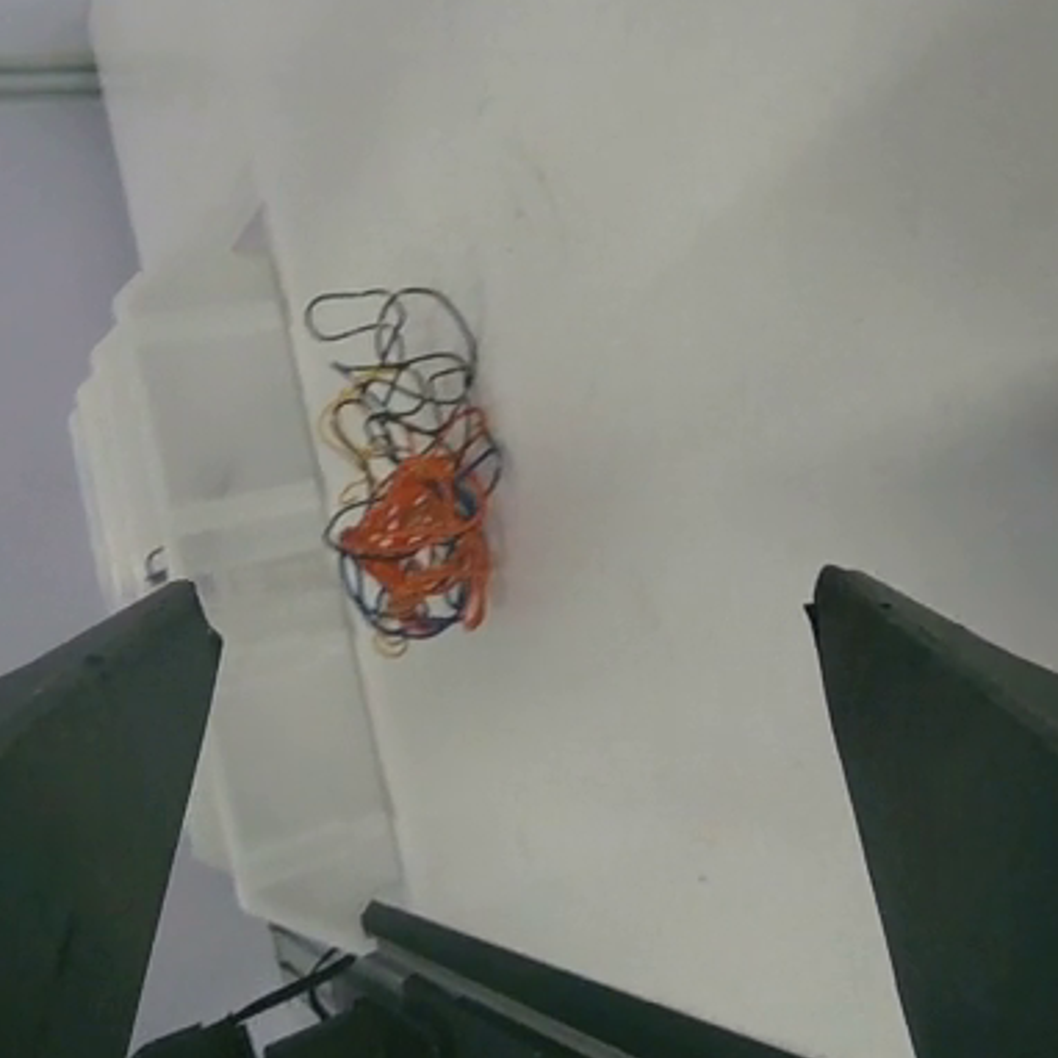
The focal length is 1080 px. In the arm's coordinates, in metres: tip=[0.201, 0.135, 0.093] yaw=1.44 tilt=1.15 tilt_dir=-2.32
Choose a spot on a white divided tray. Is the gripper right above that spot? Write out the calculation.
White divided tray: pixel (192, 427)
Going straight down, the gripper lands at: (976, 468)
Gap right in the picture: about -0.372 m
Gap up in the picture: about -0.083 m, ignoring height (the point only appears above the landing spot because of the viewpoint)
Picture right, in the arm's axes = (cos(yaw), sin(yaw)) = (cos(1.44), sin(1.44)) = (0.130, 0.991)
Picture up, in the arm's axes = (-sin(yaw), cos(yaw)) = (-0.991, 0.130)
Move = gap right * picture right + gap up * picture up = -0.372 * (0.130, 0.991) + (-0.083) * (-0.991, 0.130) = (0.034, -0.379) m
Goal = tip + move = (0.201, 0.135) + (0.034, -0.379) = (0.235, -0.244) m
Length of the move = sqrt(0.034^2 + (-0.379)^2) = 0.381 m
Lined up (within 0.02 m)? 0.381 >= 0.02, so no
